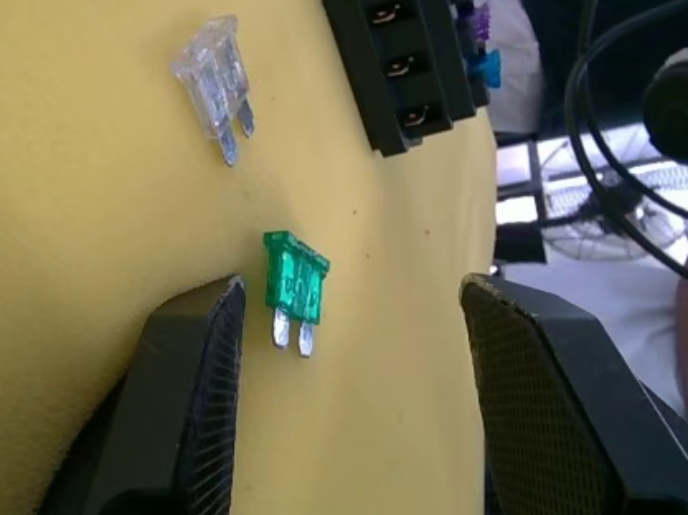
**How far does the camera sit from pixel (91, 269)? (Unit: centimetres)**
Somewhere near 7.8 cm.

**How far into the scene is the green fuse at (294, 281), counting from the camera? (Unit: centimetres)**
I'd estimate 11.8 cm.

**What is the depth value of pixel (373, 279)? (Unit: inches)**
I'd estimate 7.5 in.

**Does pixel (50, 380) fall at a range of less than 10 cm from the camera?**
Yes

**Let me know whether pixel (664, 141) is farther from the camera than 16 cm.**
Yes

